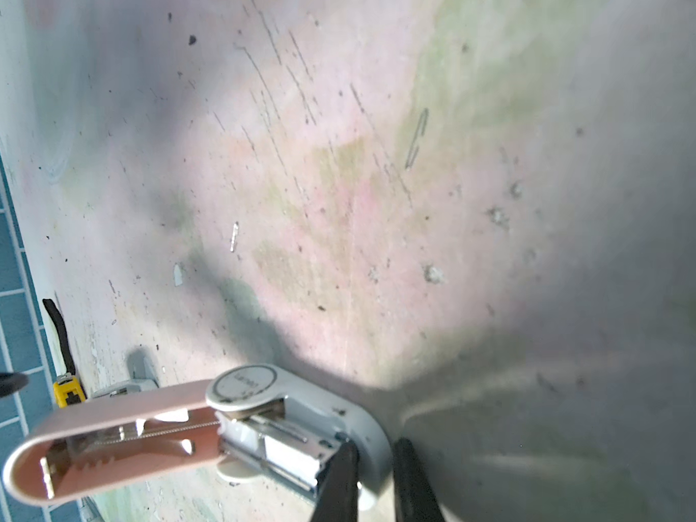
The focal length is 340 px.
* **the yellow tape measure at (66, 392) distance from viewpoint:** 41.9 cm
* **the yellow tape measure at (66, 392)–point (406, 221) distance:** 49.9 cm
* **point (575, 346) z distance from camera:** 6.2 cm
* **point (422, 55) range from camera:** 7.3 cm
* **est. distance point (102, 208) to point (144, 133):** 10.2 cm
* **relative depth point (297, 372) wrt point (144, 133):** -5.6 cm
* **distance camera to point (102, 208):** 25.1 cm
